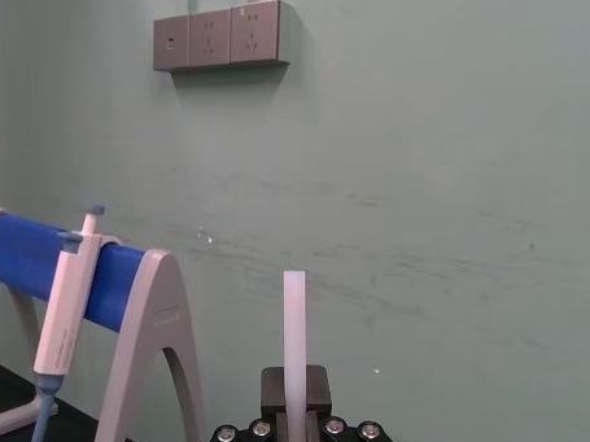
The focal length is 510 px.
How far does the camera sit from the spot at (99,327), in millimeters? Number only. 1036
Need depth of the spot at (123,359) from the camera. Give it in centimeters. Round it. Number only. 40
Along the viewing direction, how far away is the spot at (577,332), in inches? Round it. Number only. 23
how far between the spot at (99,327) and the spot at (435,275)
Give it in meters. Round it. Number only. 0.70
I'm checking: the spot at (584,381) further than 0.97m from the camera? no
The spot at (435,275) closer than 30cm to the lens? no
